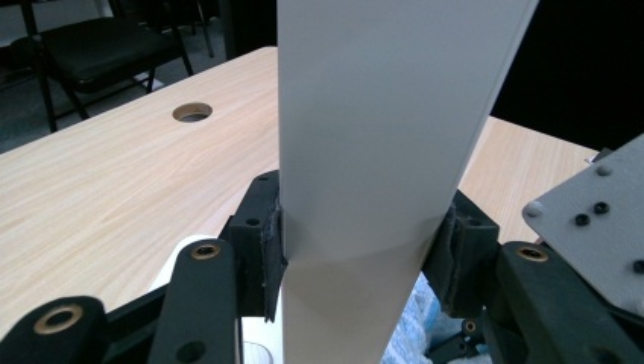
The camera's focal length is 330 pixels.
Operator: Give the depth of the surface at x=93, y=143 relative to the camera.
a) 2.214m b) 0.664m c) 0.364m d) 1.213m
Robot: c
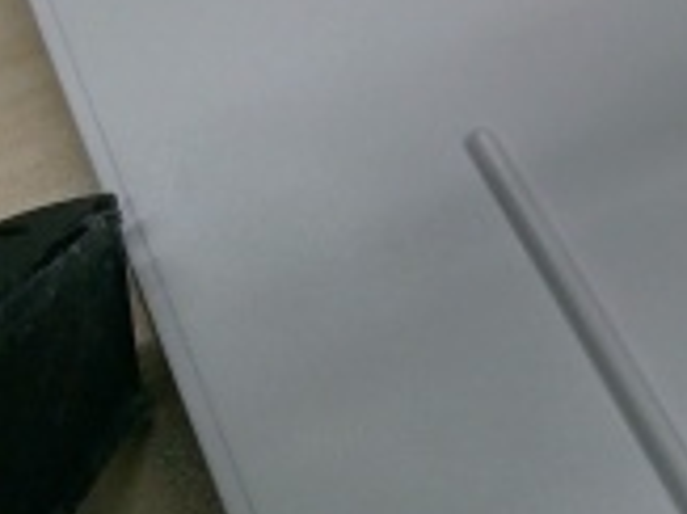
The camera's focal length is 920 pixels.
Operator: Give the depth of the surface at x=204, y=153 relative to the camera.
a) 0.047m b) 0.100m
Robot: b
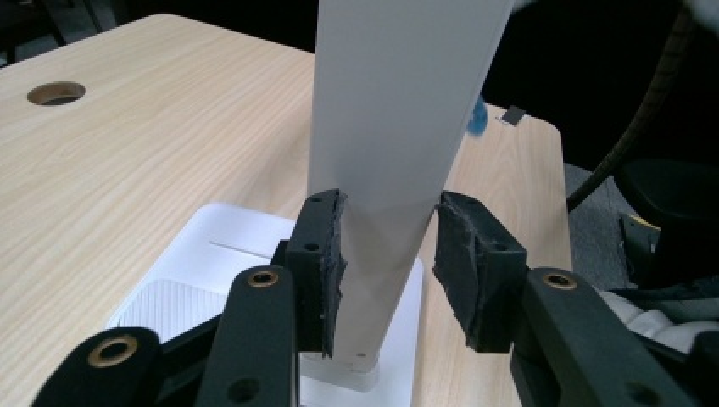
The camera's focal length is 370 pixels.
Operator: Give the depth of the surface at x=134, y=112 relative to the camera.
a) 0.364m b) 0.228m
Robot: a
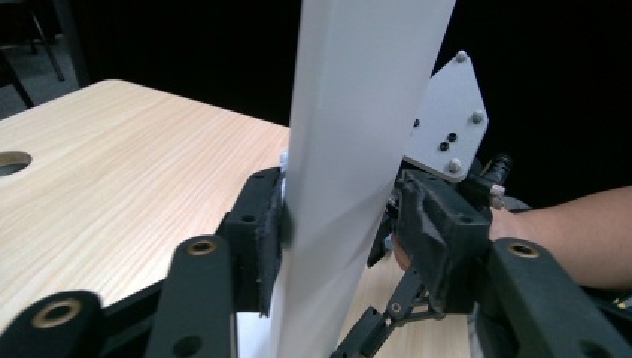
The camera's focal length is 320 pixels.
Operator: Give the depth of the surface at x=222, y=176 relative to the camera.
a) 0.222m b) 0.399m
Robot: b
